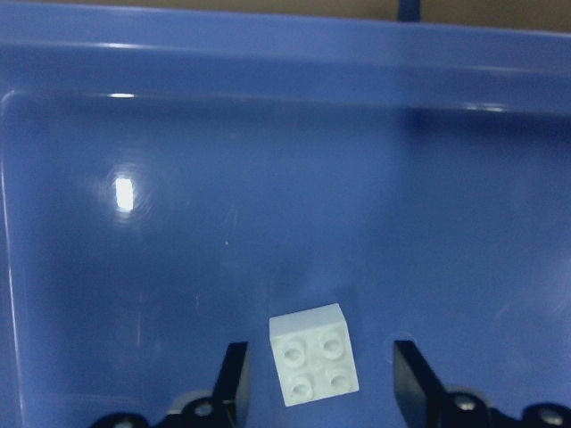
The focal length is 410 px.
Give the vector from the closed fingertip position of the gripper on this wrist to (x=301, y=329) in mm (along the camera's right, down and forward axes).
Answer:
(-7, -10, 13)

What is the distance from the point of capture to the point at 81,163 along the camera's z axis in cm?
17.1

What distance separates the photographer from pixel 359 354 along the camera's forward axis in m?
0.194

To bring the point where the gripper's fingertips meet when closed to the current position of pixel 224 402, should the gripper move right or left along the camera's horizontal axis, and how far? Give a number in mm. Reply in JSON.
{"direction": "left", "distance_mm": 30}

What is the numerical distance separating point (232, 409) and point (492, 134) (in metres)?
0.152

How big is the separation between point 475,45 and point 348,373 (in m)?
0.135

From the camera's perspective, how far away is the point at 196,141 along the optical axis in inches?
6.80

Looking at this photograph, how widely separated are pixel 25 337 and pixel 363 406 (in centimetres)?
15.8

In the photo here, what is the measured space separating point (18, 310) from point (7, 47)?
110 mm

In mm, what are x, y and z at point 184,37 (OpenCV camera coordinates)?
(-34, -59, 137)

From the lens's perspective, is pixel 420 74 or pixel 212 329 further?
pixel 212 329

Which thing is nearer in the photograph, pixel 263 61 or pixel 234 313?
pixel 263 61

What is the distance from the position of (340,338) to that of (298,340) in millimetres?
17

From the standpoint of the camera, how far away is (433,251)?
0.187 metres

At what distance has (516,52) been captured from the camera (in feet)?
0.472

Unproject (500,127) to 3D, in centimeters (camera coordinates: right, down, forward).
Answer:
(9.2, -3.8, 17.9)

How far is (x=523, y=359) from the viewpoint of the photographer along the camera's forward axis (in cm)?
19.9

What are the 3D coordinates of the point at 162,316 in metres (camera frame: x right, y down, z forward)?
(-0.056, 0.045, 0.185)

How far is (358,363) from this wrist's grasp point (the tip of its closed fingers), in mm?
43

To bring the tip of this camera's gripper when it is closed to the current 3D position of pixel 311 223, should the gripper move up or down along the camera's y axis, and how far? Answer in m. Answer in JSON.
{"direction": "up", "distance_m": 0.054}

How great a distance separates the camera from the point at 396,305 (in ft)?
0.626

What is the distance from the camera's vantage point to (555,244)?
7.49 inches

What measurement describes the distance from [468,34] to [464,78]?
16 millimetres

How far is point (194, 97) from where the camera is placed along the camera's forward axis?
6.64 inches
